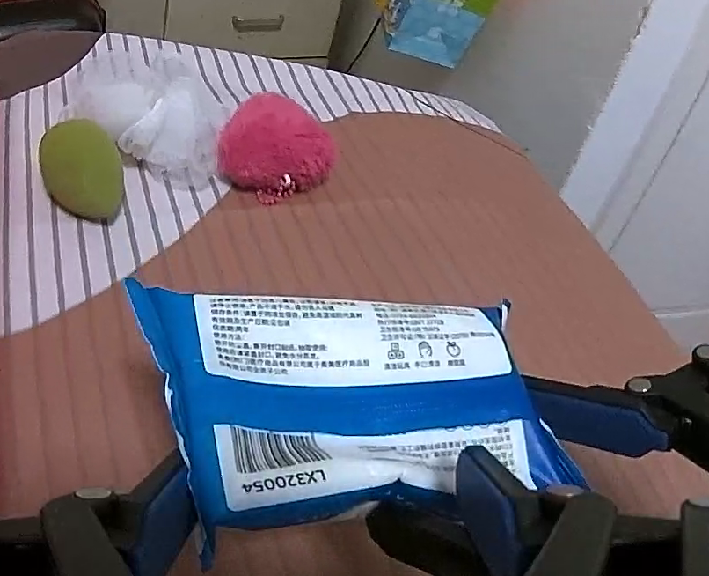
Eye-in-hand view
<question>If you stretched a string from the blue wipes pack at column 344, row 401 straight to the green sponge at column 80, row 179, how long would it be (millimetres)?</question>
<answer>Close to 199 mm.</answer>
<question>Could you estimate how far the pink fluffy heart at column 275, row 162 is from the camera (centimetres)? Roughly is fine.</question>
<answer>Roughly 34 cm.</answer>
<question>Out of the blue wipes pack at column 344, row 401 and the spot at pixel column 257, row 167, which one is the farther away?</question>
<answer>Looks like the spot at pixel column 257, row 167.</answer>
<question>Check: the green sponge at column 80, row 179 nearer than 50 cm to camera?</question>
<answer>yes</answer>
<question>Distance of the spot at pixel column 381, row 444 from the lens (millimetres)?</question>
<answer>Roughly 155 mm.</answer>
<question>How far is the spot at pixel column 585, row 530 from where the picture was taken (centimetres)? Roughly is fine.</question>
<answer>The camera is 9 cm from the spot at pixel column 585, row 530.</answer>
